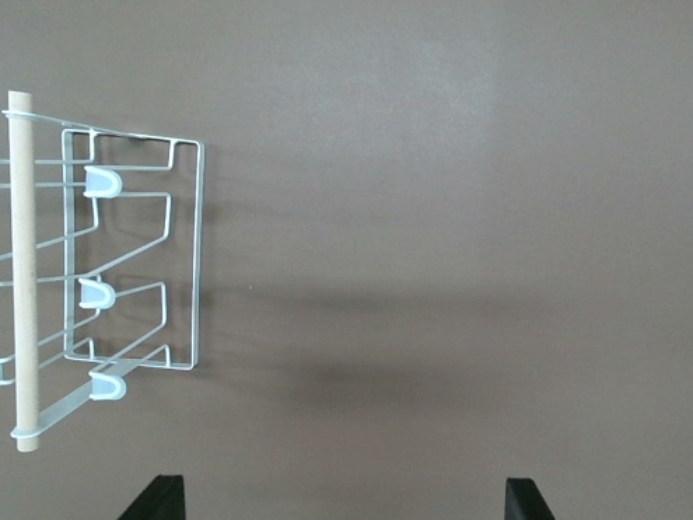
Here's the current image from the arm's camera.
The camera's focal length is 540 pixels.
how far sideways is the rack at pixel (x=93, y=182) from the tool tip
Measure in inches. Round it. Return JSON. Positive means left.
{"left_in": 7}

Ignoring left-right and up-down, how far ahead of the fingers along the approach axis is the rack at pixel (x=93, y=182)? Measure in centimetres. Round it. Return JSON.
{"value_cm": 22}

